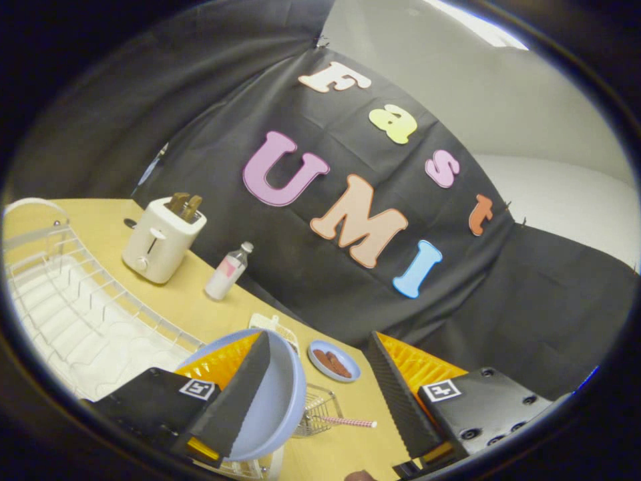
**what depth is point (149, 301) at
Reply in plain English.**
Seen from the camera, point (149, 301) lies at a depth of 0.336 m.

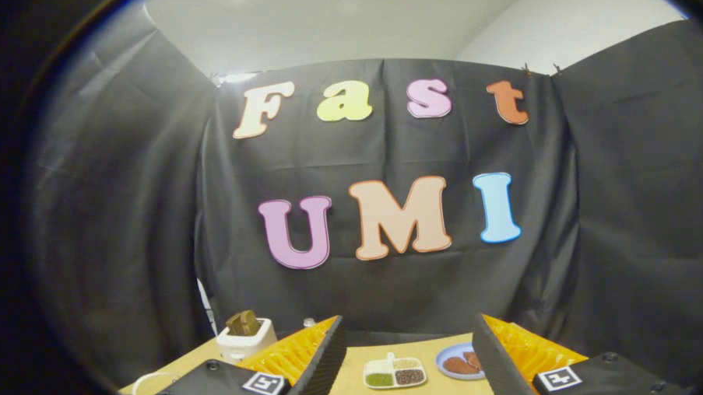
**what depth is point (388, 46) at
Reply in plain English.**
Seen from the camera, point (388, 46) lies at a depth of 2.106 m.

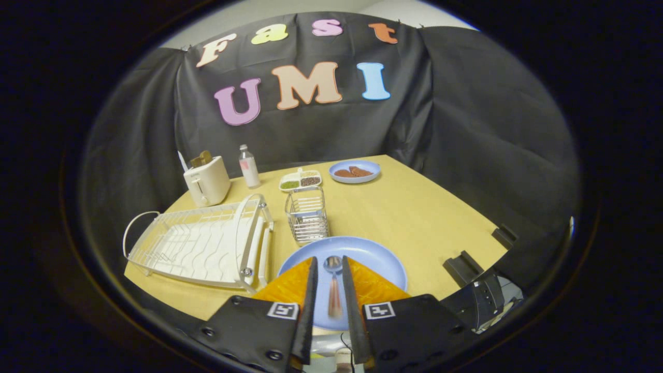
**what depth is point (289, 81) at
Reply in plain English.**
Seen from the camera, point (289, 81) lies at a depth of 0.680 m.

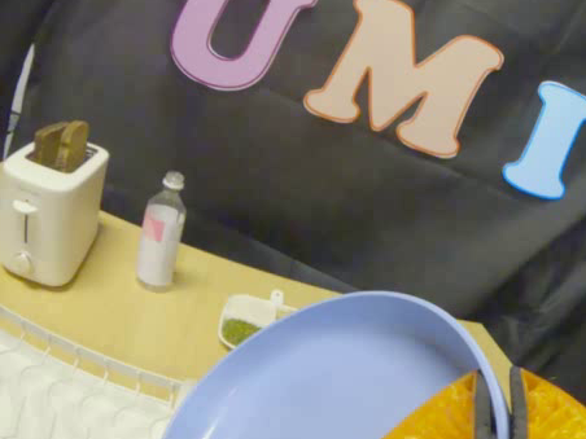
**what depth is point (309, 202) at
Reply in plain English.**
Seen from the camera, point (309, 202) lies at a depth of 0.901 m.

